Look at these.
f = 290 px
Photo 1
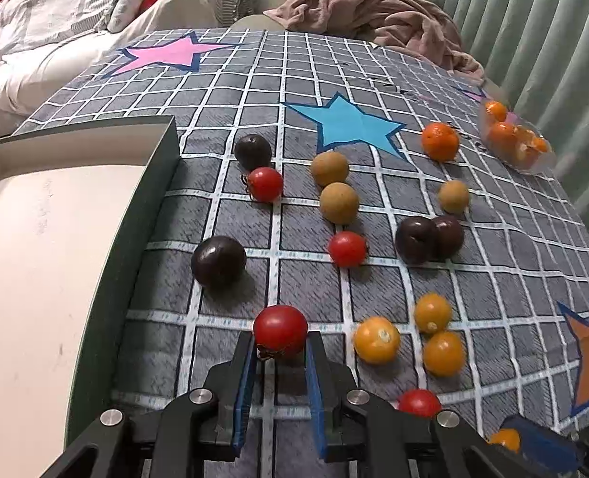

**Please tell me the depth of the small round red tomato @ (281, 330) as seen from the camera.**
The depth is 110mm.

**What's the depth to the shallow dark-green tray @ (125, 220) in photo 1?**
It's 124mm away.

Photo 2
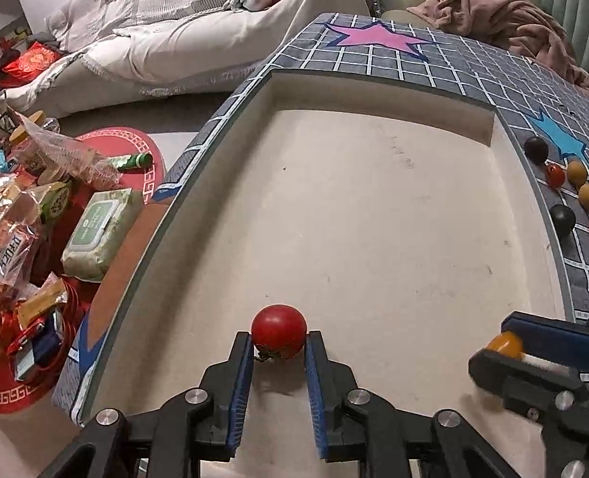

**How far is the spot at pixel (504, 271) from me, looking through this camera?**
The spot at pixel (504, 271) sits about 145mm away.

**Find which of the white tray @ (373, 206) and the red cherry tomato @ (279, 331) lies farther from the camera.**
I think the white tray.

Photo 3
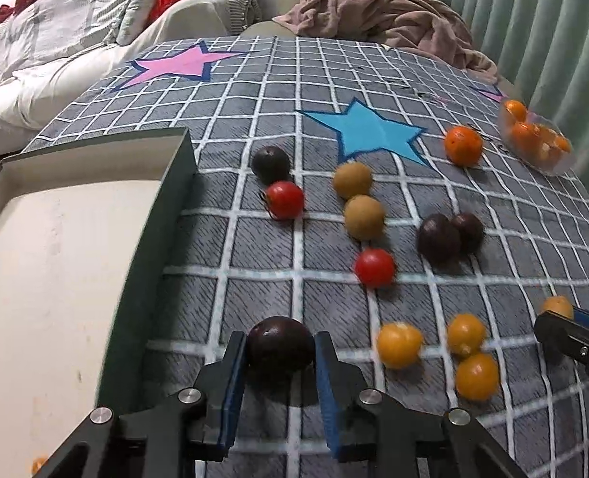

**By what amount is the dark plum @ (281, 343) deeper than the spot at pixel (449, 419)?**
45mm.

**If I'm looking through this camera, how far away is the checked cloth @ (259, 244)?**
Looks like 165mm.

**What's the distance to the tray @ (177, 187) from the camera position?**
It's roughly 167mm from the lens.

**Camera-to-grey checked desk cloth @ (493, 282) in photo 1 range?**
Estimated at 177mm.

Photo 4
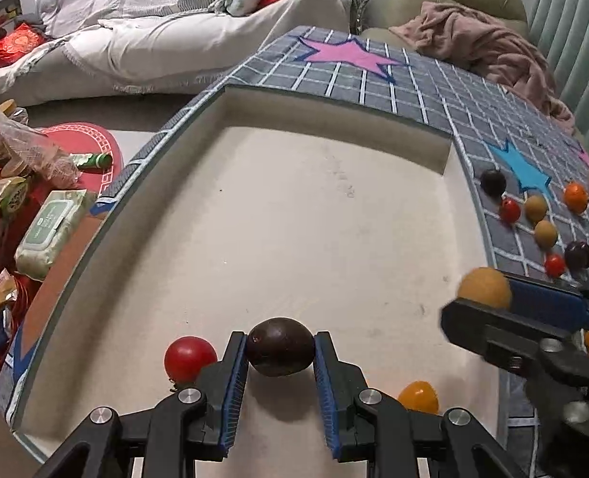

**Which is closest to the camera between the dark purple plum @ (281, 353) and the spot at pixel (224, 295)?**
The dark purple plum @ (281, 353) is in front.

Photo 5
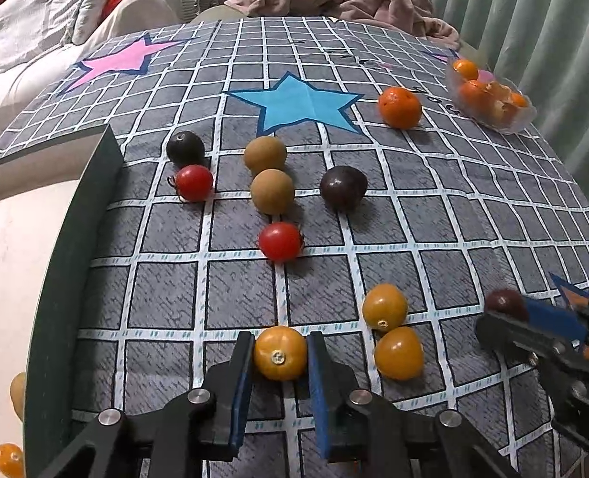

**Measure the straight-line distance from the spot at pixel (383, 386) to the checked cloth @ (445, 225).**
The distance is about 114mm.

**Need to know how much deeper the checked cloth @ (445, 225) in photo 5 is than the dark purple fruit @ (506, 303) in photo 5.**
by 60mm

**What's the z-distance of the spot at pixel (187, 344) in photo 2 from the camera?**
Maybe 132mm.

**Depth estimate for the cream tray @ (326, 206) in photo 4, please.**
195mm or so.

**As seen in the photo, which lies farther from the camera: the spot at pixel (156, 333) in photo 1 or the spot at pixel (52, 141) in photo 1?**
It would be the spot at pixel (52, 141) in photo 1.

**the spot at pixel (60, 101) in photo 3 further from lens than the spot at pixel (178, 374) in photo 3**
Yes.

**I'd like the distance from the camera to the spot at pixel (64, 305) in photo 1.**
122mm, roughly.

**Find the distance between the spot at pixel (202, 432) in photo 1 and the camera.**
Close to 63mm.

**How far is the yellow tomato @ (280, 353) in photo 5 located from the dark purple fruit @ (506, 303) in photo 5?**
About 113mm.

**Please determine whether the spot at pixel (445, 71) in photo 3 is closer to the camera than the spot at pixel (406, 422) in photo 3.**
No.

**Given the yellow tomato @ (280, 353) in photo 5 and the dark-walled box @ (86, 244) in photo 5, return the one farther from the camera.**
The more distant is the dark-walled box.

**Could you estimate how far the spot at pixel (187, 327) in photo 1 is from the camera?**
I'd say 132mm.

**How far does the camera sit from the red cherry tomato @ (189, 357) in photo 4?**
Maybe 106mm.

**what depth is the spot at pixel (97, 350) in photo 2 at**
127mm.

